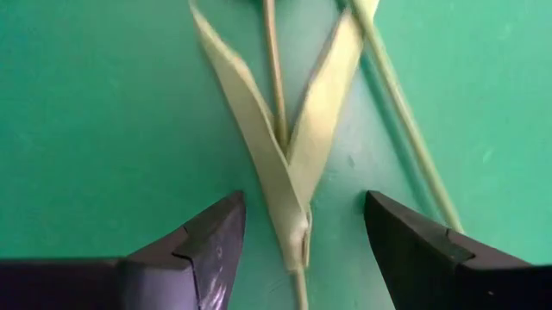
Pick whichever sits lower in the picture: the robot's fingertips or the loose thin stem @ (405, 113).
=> the robot's fingertips
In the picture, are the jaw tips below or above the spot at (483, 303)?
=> above
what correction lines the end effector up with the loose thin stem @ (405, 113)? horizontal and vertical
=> 40 mm to the right; 33 mm up
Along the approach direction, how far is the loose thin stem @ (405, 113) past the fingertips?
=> about 13 mm
